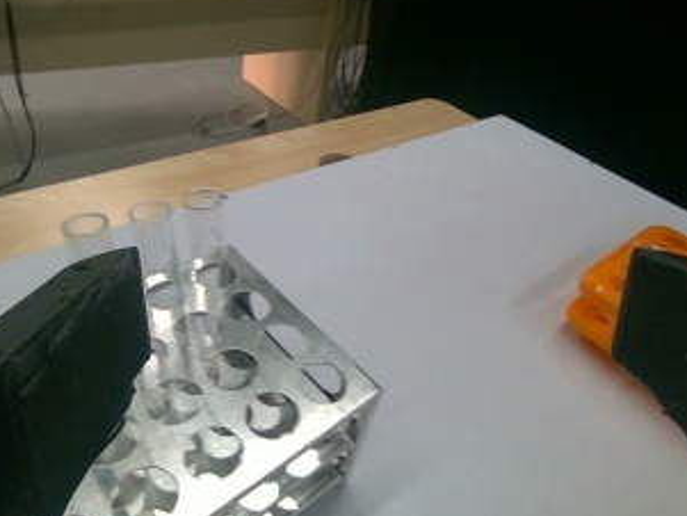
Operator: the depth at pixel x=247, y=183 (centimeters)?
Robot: around 44.7 cm
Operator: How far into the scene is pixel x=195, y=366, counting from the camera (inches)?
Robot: around 7.0 in
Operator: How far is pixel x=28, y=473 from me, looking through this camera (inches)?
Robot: around 2.4 in
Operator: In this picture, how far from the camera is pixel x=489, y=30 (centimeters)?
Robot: around 128.3 cm
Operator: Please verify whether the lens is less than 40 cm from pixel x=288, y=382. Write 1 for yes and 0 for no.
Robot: 1
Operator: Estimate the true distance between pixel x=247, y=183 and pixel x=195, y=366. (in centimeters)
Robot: around 29.0 cm
